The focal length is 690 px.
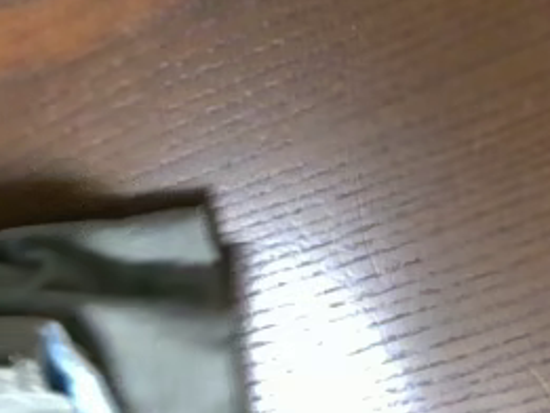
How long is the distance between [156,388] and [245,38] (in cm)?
10.6

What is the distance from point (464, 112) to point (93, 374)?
128 mm

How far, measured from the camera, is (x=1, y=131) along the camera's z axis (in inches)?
7.21

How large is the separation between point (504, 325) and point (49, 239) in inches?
5.06

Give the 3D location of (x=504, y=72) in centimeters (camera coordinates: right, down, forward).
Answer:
(5.6, -3.3, 16.6)

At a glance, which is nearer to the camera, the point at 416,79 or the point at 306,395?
the point at 416,79

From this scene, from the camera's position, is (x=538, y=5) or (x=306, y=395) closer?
(x=538, y=5)

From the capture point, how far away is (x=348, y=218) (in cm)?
18.2

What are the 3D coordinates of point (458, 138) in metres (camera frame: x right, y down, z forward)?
(0.047, -0.017, 0.173)

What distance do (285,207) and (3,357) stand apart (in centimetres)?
9.4

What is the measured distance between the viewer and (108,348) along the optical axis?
20.1cm

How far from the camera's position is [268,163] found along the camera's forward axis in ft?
0.59

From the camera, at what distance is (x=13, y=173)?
187 mm

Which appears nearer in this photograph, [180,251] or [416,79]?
[416,79]

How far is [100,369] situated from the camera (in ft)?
0.67

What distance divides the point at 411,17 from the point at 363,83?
0.76 inches

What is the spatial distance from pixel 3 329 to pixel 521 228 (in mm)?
147

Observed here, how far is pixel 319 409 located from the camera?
0.20 metres

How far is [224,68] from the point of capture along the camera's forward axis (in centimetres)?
17.2

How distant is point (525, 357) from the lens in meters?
0.19

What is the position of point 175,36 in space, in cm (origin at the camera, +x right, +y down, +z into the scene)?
(-2.4, -4.2, 17.1)
